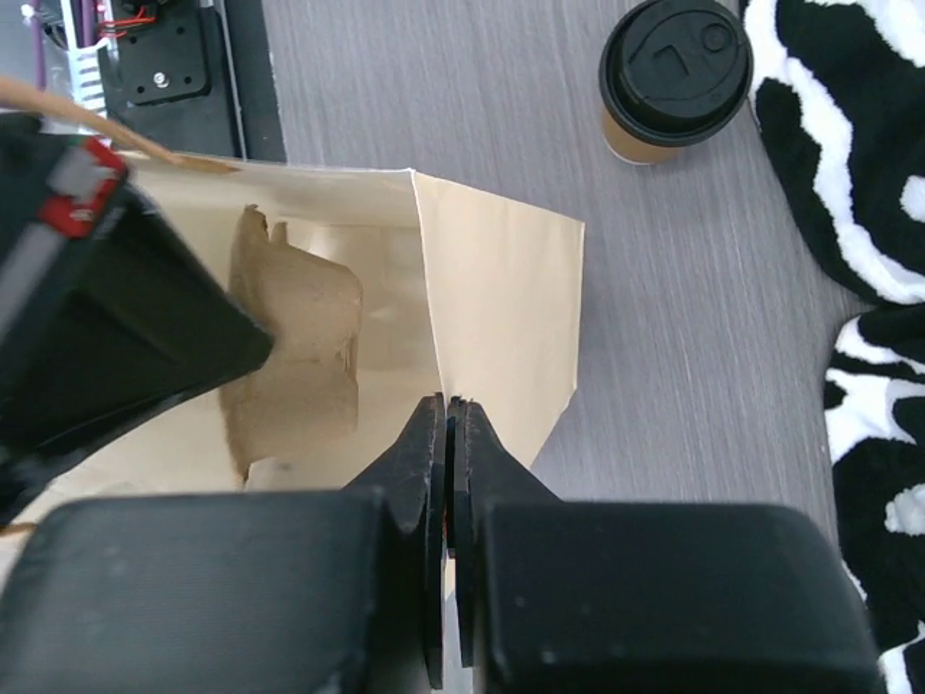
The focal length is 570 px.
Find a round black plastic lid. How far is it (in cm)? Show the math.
Position in the image: (675, 64)
Endpoints: (601, 73), (750, 73)
Size in pixels = 750 - 601 = 149 px
True size: about 8.6 cm
Distance from the camera = focal length * true size / size in pixels = 570 * 8.6 / 149 = 32.9 cm
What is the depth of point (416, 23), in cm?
43.9
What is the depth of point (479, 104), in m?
0.44
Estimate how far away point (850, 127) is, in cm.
36.7
